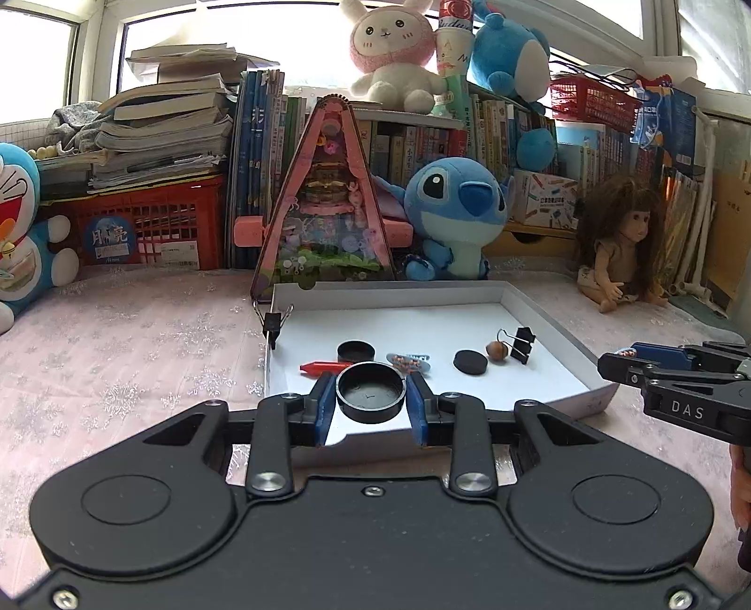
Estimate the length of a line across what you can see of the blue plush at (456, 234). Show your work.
True size ≈ 16.0 cm
Endpoints: (438, 160), (468, 279)
Apparent size = √((468 - 438)² + (279 - 160)²) = 123 px
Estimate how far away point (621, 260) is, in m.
0.51
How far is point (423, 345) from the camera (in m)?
0.35
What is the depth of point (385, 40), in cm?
48.7
